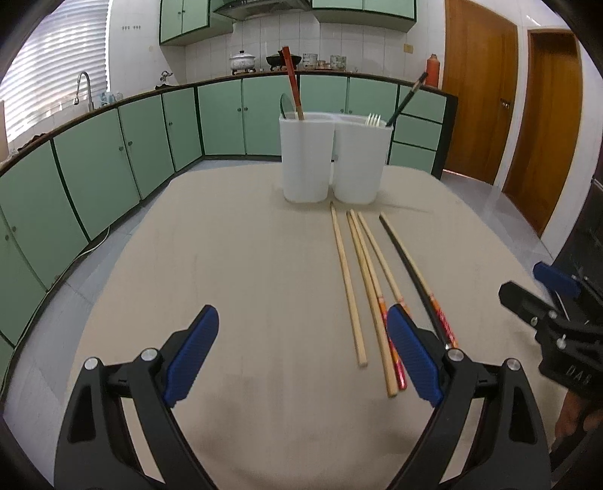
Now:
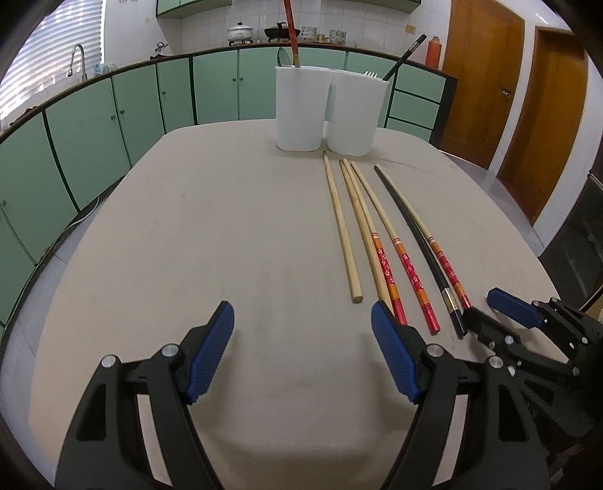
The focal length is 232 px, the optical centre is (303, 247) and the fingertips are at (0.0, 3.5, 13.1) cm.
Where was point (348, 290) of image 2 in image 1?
[354, 355]
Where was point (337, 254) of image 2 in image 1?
[345, 322]
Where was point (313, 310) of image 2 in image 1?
[323, 376]
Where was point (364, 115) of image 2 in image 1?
[369, 162]
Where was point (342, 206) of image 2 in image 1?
[349, 268]
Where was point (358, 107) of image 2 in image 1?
[363, 155]
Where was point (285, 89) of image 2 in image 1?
[291, 141]
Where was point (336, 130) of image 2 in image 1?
[342, 178]
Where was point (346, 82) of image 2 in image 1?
[350, 131]
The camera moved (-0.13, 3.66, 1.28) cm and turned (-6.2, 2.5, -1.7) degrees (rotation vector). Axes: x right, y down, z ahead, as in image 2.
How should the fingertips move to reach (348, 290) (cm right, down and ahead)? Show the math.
In image 1: (354, 355)
Lens distortion: too large to triangulate
Depth by eye ≈ 15.5 cm
Right of the camera = (x − centre x) × depth / focal length = (348 − 303) × 15.5 / 232 = 3.0 cm
Down from the camera = (y − centre y) × depth / focal length = (290 − 247) × 15.5 / 232 = 2.9 cm
Offset = (right, down, depth) − fingertips = (3.0, 2.9, 15.5) − (0.0, 3.5, 13.1) = (3.0, -0.6, 2.4) cm
Between the fingers? no
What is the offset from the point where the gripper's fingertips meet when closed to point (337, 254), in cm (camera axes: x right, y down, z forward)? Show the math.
In image 1: (345, 322)
Lens distortion: small
Without the rotation = (345, 322) rotated by (6.2, -2.5, 1.7) degrees = (332, 296)
Parallax in y = 296 − 254 = 42 px
Pixels from centre = 296 − 247 = 49 px
Depth = (focal length × move down − pixels from centre × move ahead) / parallax = (232 × 3.66 − 49 × 1.28) / 42 = (849.12 − 62.72) / 42 = 786.4 / 42 = 18.7 cm
Right of the camera = (x − centre x) × depth / focal length = (337 − 303) × 18.7 / 232 = 2.7 cm
Down from the camera = (y − centre y) × depth / focal length = (254 − 247) × 18.7 / 232 = 0.6 cm
Offset = (right, down, depth) − fingertips = (2.7, 0.6, 18.7) − (0.0, 3.5, 13.1) = (2.7, -2.9, 5.6) cm
Between the fingers? no
